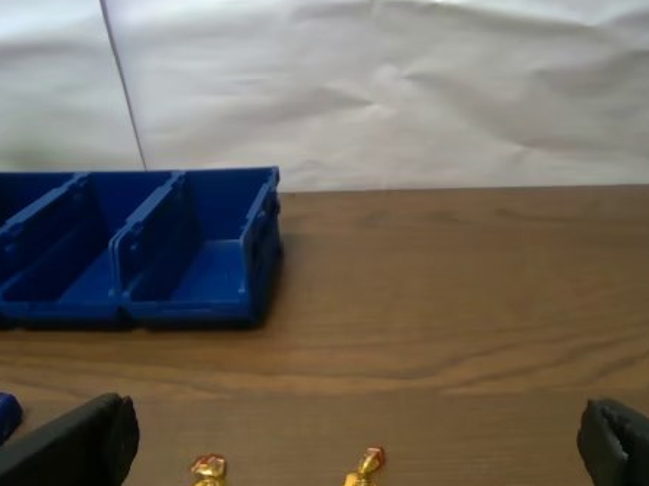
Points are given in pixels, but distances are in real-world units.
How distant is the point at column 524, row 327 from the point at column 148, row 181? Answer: 38.1 cm
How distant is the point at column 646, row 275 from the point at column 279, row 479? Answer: 36.5 cm
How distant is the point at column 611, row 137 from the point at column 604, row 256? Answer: 19.2 cm
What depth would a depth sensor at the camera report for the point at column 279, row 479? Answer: 26.7 cm
